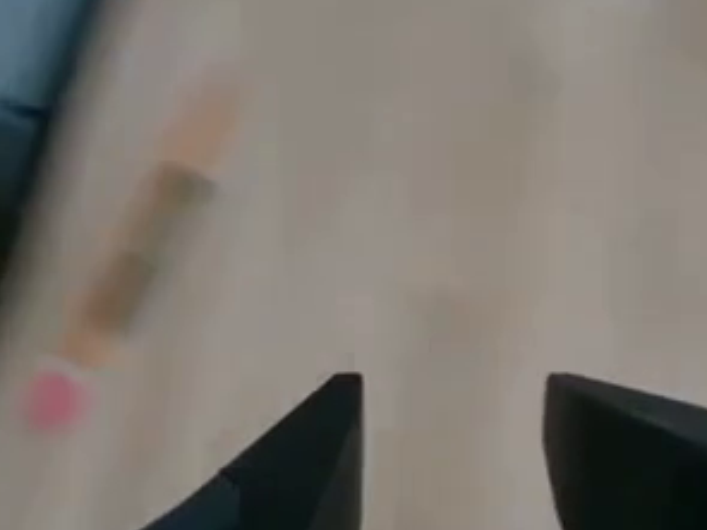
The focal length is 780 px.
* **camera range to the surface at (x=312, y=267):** 36.2 centimetres.
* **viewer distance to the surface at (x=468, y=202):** 36.6 centimetres.
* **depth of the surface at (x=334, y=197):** 37.5 centimetres.
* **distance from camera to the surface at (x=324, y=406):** 9.4 centimetres.
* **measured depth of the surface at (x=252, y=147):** 39.3 centimetres.
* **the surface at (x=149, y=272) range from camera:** 37.1 centimetres.
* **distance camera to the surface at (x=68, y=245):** 38.2 centimetres.
